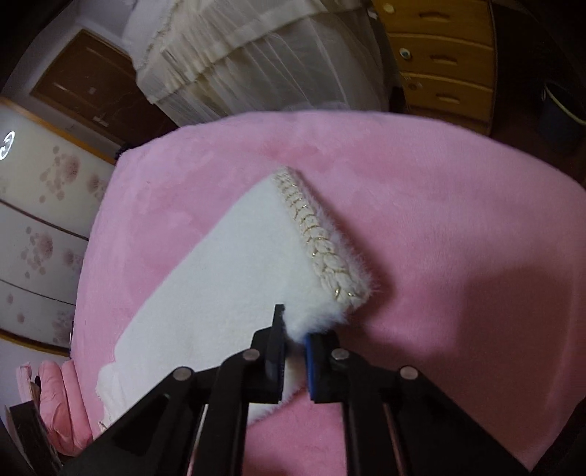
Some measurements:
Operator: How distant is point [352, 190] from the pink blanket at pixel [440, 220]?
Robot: 6.0 cm.
